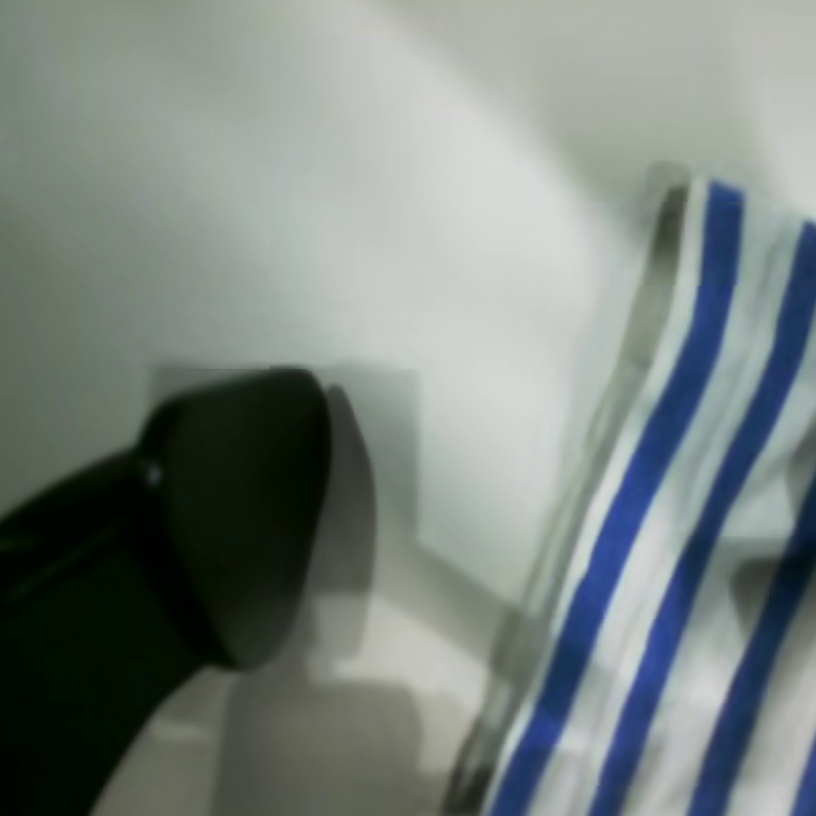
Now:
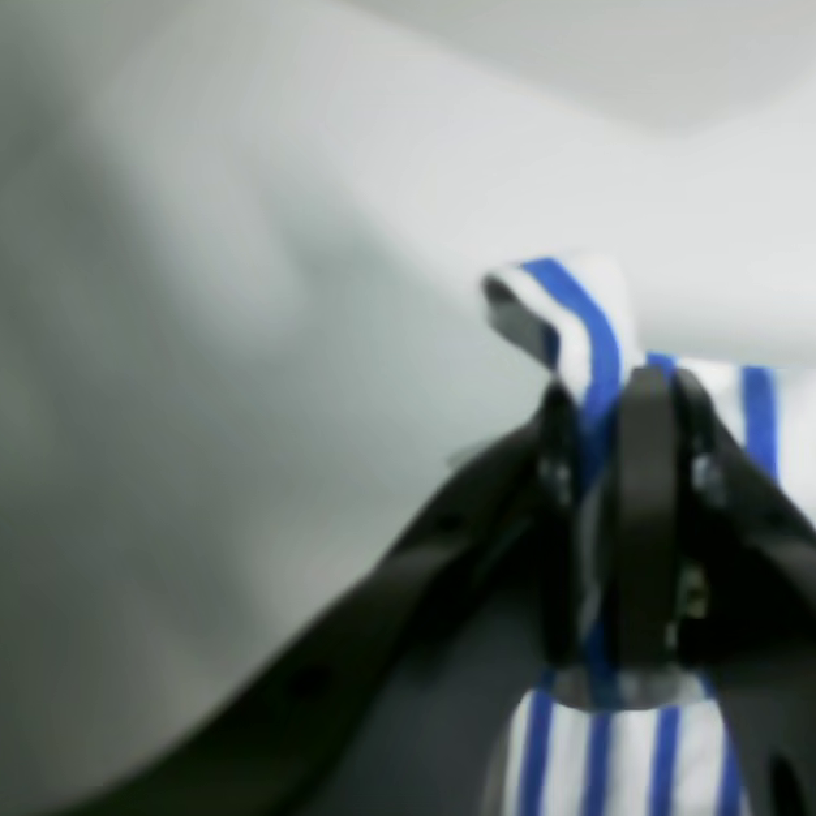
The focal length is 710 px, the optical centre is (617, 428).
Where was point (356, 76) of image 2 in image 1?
[262, 128]
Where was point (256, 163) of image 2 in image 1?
[60, 234]
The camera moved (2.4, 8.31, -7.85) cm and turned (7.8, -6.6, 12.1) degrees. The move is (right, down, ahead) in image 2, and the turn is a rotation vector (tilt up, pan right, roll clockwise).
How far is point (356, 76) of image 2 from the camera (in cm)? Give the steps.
Same point in image 1: (262, 128)
Lens distortion: small
With the camera's turn undone = (262, 128) rotated by (-7.8, 6.6, -12.1) degrees = (330, 312)
Parallax in y = 312 - 76 = 236 px
Pixels from centre = 312 - 428 = -116 px
Depth = (focal length × move down - pixels from centre × move ahead) / parallax = (710 × 8.31 - (-116) × (-7.85)) / 236 = (5900.1 - 910.6) / 236 = 4989.5 / 236 = 21.1 cm
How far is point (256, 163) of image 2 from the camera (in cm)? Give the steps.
Same point in image 1: (60, 234)
Lens distortion: small
With the camera's turn undone = (60, 234) rotated by (-7.8, 6.6, -12.1) degrees = (173, 446)
Parallax in y = 446 - 163 = 283 px
Pixels from centre = 446 - 428 = 18 px
Depth = (focal length × move down - pixels from centre × move ahead) / parallax = (710 × 8.31 - 18 × (-7.85)) / 283 = (5900.1 - (-141.3)) / 283 = 6041.4 / 283 = 21.3 cm
